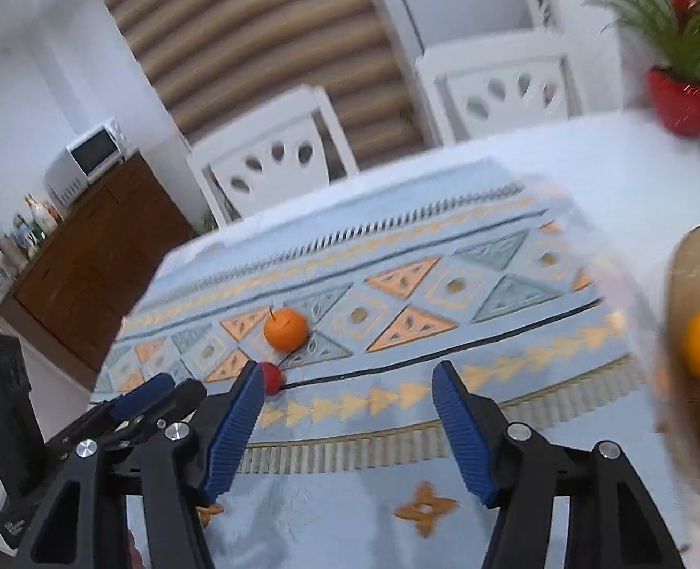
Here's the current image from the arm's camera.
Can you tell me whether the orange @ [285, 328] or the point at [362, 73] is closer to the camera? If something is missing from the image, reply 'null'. orange @ [285, 328]
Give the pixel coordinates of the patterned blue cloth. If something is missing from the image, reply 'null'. [400, 279]
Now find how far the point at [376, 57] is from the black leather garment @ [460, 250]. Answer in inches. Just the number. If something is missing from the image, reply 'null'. null
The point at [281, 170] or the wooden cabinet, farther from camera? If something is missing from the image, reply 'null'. wooden cabinet
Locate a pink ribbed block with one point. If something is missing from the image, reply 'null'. null
